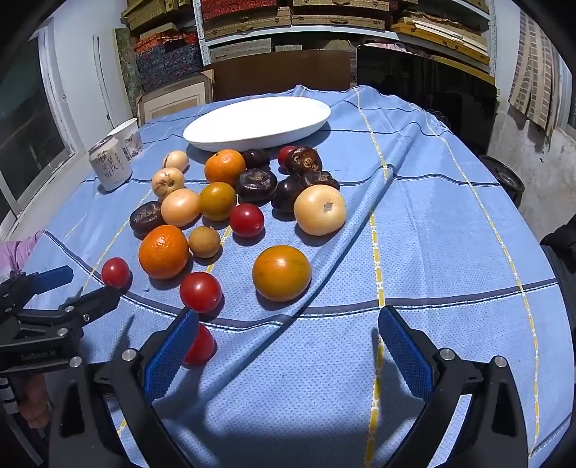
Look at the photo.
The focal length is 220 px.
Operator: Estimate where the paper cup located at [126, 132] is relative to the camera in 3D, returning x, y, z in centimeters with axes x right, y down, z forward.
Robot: (-32.0, -22.2, 30.5)
